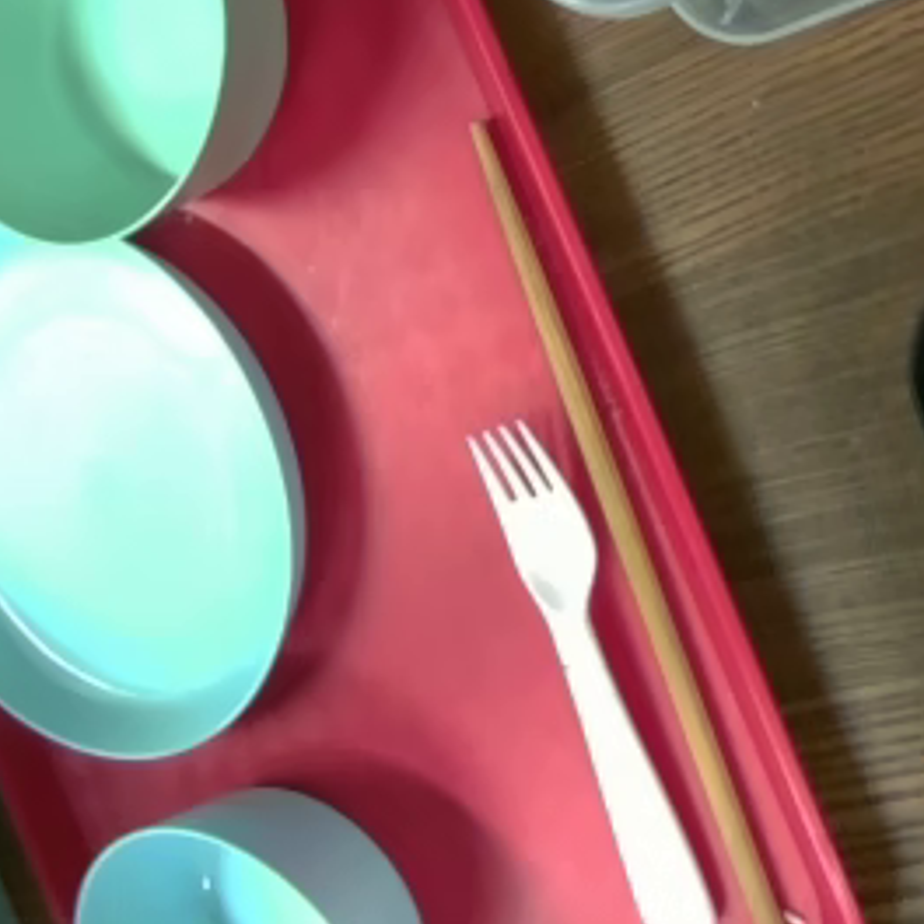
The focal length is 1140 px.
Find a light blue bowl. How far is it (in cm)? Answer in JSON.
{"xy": [323, 890], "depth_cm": 33.3}
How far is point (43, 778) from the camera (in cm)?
42.5
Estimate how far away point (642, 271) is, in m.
0.299
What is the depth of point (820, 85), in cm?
27.3
